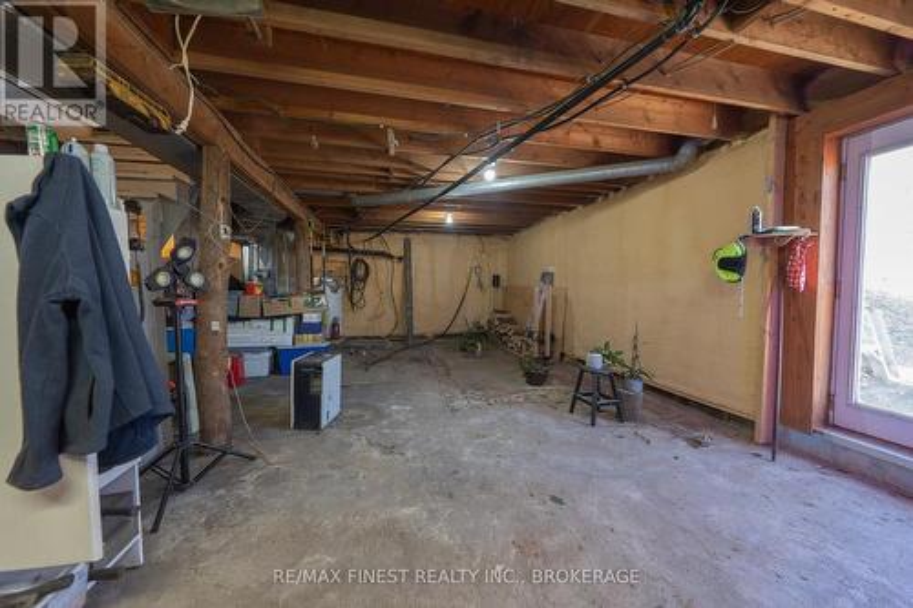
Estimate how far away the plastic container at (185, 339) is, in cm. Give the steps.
Edges: (165, 341), (195, 341)
Physical size ≈ 30.6 cm
Size in the image = 195 - 165 = 30 px
Focal length ≈ 380 px
Distance = focal length * physical size / size in the image = 380 * 30.6 / 30 = 387.6 cm
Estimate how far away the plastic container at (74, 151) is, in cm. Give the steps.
Edges: (60, 148), (91, 169)
Physical size ≈ 13.5 cm
Size in the image = sqrt((91 - 60)^2 + (169 - 148)^2) = 37 px
Distance = focal length * physical size / size in the image = 380 * 13.5 / 37 = 138.6 cm
